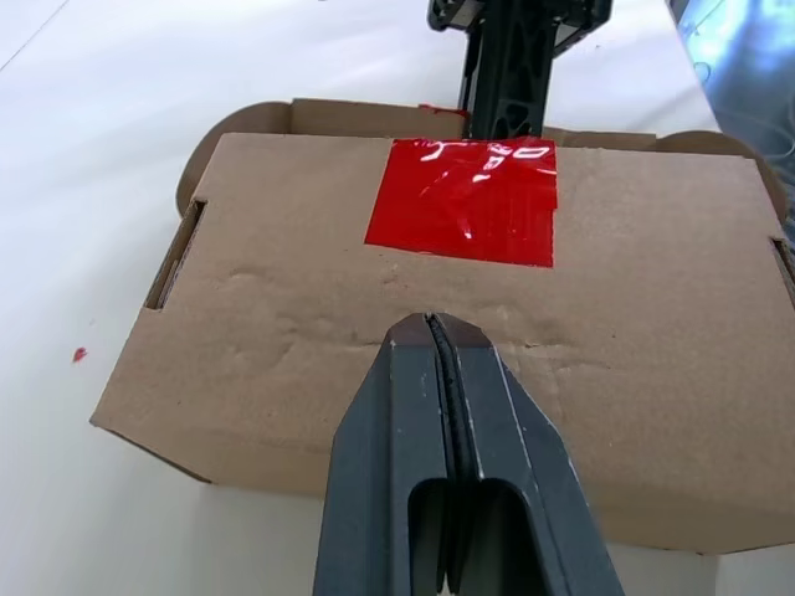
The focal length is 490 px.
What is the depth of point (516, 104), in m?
0.15
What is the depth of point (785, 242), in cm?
10.8
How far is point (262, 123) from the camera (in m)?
0.16
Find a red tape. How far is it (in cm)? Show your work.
Location: (467, 199)
Edge pixels: (381, 184), (555, 204)
Apparent size = √((555 − 381)² + (204 − 184)²) = 175 px
Real size ≈ 4.3 cm
Distance from the camera = focal length × real size / apparent size = 490 × 4.3 / 175 = 12.0 cm
